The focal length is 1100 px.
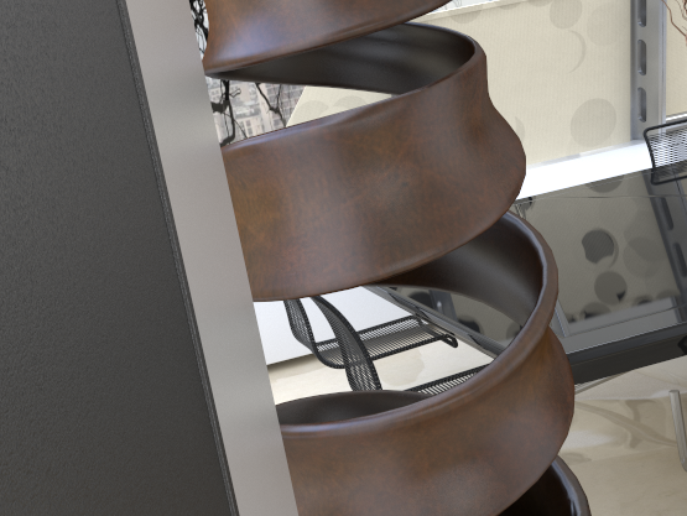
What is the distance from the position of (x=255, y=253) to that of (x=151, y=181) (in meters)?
0.95

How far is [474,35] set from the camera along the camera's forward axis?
6289mm

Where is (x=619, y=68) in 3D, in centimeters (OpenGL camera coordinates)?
(166, 114, -666)

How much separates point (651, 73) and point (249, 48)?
5.53 m

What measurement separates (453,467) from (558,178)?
5.07m

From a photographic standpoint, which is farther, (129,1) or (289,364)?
(289,364)

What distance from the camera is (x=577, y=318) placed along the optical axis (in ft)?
9.79

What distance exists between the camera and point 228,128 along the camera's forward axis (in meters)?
6.14

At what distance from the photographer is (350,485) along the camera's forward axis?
4.88 ft

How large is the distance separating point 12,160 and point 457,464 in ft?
3.94

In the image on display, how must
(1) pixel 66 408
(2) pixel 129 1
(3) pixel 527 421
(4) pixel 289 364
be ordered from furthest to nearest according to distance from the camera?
(4) pixel 289 364 > (3) pixel 527 421 > (2) pixel 129 1 > (1) pixel 66 408

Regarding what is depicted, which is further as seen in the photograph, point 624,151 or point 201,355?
point 624,151

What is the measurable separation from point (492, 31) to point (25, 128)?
6.17 m

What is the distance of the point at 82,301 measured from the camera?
0.37 m

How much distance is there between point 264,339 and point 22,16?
5.59m

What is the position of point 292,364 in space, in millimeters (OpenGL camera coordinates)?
(-281, -587, -6063)

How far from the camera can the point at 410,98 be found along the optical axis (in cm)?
139

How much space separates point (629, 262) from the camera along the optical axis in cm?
351

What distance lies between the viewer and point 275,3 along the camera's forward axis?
1410 millimetres

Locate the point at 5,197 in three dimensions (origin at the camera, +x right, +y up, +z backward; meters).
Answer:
(-0.10, 0.02, -0.31)

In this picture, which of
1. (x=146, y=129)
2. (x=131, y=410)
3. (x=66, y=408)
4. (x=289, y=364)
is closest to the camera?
(x=66, y=408)

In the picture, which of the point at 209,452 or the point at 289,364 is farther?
the point at 289,364

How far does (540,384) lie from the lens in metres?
1.53
